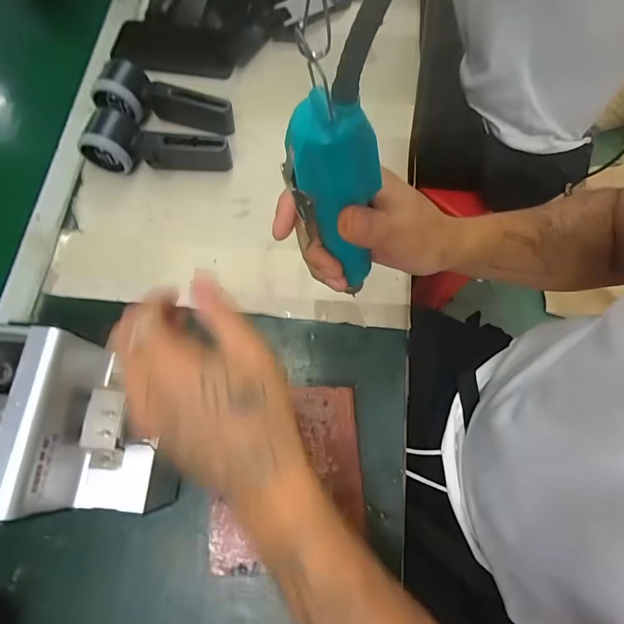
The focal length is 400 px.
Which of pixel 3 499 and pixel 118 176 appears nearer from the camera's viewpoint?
pixel 3 499

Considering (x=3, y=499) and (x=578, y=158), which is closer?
(x=3, y=499)

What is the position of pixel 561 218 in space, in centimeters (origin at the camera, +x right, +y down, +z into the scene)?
(22.5, -8.4, 36.5)

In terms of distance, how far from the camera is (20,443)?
10.28 inches

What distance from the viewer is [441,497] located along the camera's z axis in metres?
0.49

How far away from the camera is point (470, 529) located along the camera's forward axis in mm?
484

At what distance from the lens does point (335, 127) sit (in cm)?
18.3

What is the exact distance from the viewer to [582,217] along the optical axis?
36.6 cm

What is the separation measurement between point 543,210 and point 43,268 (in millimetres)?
525

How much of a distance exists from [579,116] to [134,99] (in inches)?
24.78

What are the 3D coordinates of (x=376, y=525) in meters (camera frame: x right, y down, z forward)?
(0.059, 0.196, 0.371)

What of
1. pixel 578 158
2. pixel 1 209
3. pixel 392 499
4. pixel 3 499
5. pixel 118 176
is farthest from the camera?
pixel 1 209

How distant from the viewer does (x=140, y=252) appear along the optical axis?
1.523ft

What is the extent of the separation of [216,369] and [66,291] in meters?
0.30

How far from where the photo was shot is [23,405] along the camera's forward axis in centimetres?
26.6

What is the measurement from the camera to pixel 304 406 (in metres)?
0.37

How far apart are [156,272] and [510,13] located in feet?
1.78

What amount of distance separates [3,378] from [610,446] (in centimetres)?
46.6

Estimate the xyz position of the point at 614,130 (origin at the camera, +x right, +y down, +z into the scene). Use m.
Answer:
(1.074, -0.642, 1.431)

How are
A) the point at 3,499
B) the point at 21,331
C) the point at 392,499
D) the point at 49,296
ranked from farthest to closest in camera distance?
1. the point at 49,296
2. the point at 392,499
3. the point at 21,331
4. the point at 3,499

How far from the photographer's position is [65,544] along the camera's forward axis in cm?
37.2

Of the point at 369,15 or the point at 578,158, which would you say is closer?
the point at 369,15

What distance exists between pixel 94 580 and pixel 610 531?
41.5cm
